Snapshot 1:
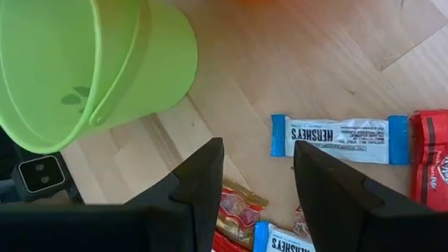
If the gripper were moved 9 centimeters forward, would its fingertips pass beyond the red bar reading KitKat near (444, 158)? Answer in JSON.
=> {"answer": true}
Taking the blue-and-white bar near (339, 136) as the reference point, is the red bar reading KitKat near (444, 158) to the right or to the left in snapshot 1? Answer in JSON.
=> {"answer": "right"}
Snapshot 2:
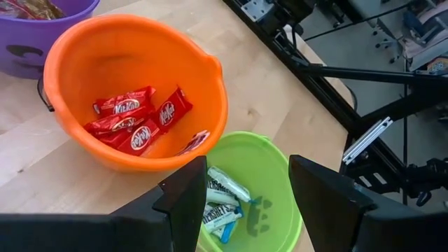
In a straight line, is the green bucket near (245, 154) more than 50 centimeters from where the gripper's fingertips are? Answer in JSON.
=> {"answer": false}
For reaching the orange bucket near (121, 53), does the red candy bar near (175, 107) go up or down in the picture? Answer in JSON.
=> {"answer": "up"}
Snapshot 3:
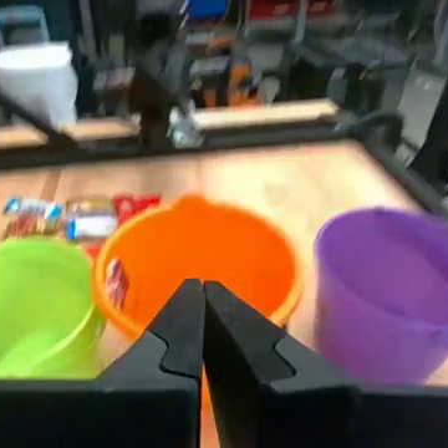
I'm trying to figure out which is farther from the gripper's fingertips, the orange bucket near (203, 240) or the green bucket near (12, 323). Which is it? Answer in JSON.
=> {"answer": "green bucket"}
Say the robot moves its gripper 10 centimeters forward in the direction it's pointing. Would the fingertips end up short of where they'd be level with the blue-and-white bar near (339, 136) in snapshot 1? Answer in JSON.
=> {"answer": false}
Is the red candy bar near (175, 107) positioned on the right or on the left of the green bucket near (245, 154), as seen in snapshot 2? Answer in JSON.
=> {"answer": "left"}
